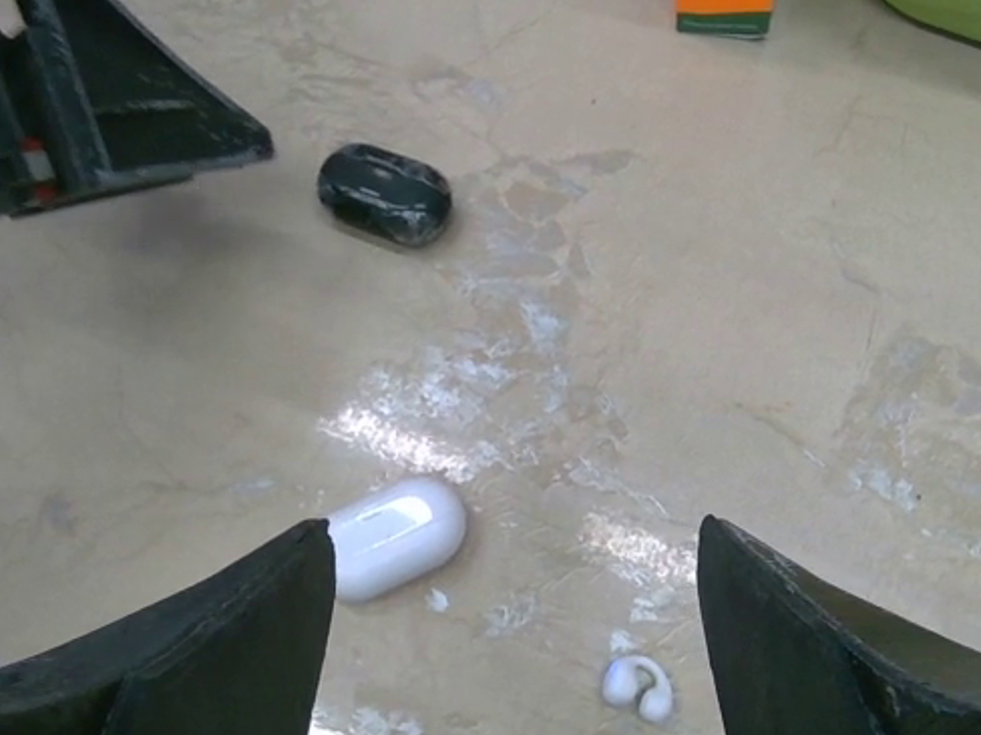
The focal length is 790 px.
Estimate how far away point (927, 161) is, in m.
0.36
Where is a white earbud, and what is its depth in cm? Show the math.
Position in the image: (632, 675)
Endpoints: (605, 672), (672, 700)
Apparent size = √((672 - 605)² + (700 - 672)²) = 73 px
Actual size ≈ 2.7 cm
Distance from the camera = focal length · actual size / apparent size = 790 · 2.7 / 73 = 29.2 cm
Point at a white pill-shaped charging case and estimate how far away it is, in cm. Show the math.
Position in the image: (399, 531)
Endpoints: (374, 495), (413, 578)
Apparent size = √((413 - 374)² + (578 - 495)²) = 92 px
Actual size ≈ 3.7 cm
Distance from the camera = focal length · actual size / apparent size = 790 · 3.7 / 92 = 31.8 cm
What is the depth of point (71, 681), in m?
0.07
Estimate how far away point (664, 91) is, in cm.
39.0
